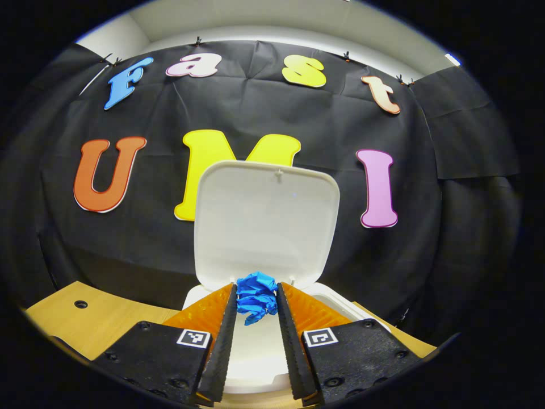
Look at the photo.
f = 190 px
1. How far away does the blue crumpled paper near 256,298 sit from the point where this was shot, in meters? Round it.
0.12 meters
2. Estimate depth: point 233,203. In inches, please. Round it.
9 inches
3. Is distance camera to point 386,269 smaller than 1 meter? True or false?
True
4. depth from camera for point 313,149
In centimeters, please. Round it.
49 centimeters
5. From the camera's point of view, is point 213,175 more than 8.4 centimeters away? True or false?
True
